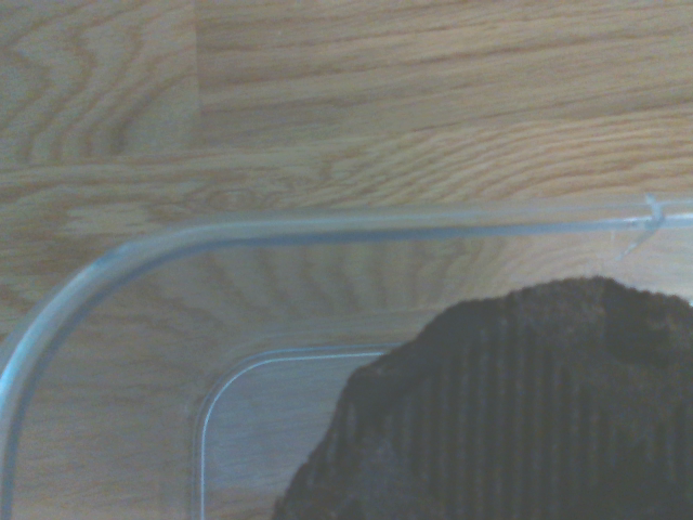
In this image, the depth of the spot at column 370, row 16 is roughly 18cm.
